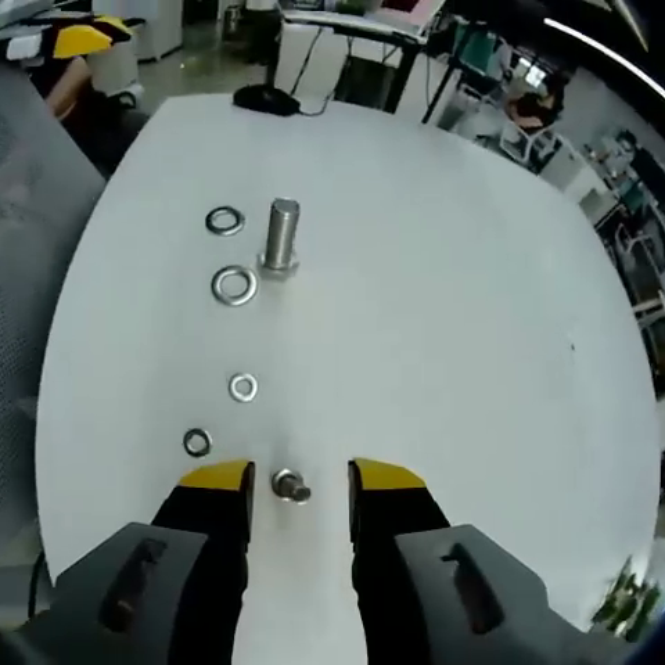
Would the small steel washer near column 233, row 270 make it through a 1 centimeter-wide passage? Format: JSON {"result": false}
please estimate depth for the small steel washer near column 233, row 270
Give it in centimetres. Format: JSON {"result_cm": 23.2}
